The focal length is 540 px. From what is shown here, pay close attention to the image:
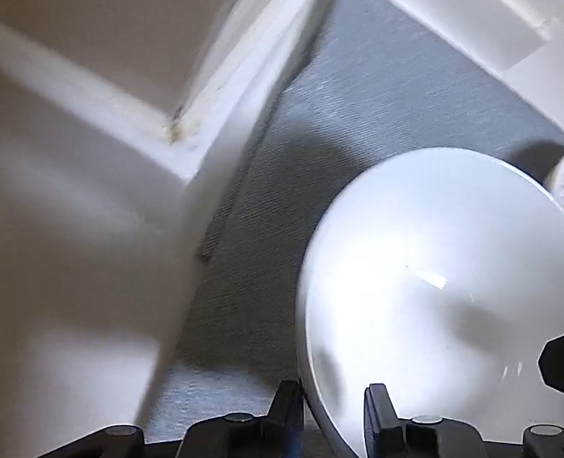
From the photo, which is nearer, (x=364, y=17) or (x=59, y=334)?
(x=59, y=334)

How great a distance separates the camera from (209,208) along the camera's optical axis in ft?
0.705

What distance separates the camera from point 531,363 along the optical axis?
0.173 metres

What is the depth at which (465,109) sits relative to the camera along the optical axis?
29.4 centimetres

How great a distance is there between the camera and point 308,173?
23.5cm

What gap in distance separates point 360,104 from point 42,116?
0.489ft

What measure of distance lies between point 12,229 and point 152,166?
58mm

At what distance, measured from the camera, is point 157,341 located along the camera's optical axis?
0.189m

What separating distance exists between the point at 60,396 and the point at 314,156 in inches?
5.71

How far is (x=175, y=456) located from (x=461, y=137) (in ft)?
0.807

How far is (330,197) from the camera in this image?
23.5 cm

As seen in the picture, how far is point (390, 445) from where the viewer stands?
10.1 centimetres

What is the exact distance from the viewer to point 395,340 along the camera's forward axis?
175mm

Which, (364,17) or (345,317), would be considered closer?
(345,317)

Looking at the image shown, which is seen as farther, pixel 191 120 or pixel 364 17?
pixel 364 17

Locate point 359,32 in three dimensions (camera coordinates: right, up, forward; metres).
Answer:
(0.040, 0.107, 0.277)

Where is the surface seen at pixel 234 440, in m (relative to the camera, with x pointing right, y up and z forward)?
(-0.010, -0.041, 0.099)

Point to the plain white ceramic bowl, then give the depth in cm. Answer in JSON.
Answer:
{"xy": [449, 305], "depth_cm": 18.0}
